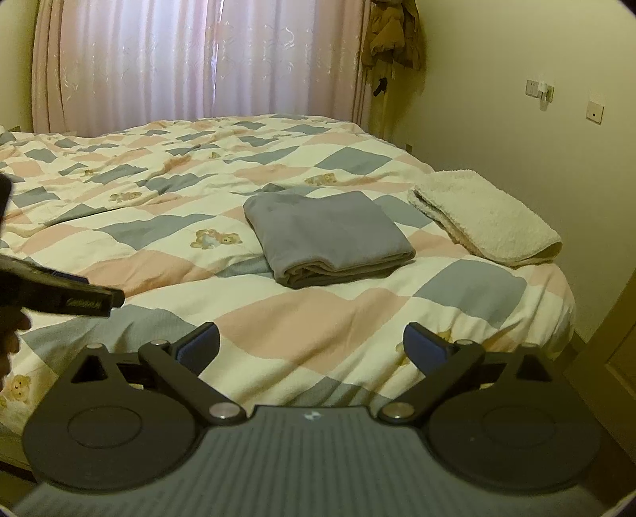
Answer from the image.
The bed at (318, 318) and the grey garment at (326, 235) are 0.15m apart.
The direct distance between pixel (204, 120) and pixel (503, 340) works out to 1.39m.
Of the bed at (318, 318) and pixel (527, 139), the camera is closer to the bed at (318, 318).
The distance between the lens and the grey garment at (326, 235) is 0.42m.
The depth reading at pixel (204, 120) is 1.22m.
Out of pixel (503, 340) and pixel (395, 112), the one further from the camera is pixel (395, 112).
